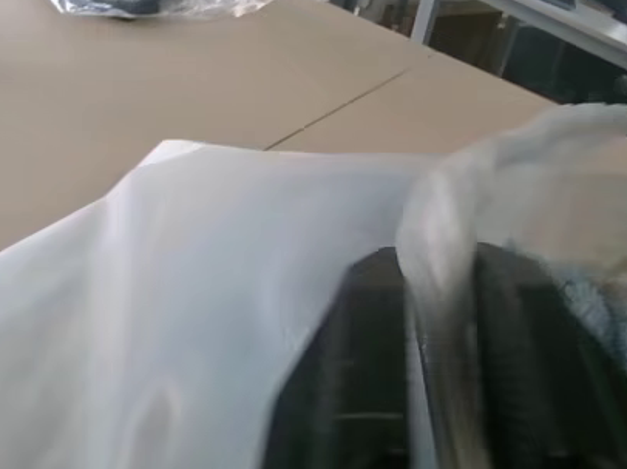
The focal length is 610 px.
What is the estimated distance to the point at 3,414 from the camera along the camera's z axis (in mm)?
178

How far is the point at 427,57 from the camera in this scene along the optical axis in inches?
23.26

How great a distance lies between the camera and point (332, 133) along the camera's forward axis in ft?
1.30

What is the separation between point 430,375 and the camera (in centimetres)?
7.7

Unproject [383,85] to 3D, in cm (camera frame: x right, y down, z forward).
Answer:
(5.8, -12.2, 49.4)

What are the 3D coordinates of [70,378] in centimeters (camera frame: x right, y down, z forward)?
(-7.1, 4.3, 18.8)

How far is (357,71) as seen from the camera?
19.86 inches

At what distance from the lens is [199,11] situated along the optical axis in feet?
1.66

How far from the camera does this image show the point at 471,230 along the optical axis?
86mm

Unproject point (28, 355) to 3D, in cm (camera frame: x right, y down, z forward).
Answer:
(-8.5, 3.6, 19.2)

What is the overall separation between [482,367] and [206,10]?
1.622ft

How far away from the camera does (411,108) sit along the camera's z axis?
1.535 ft

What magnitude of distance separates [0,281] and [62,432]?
60 millimetres

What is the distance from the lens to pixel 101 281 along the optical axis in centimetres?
21.7

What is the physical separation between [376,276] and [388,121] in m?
0.37
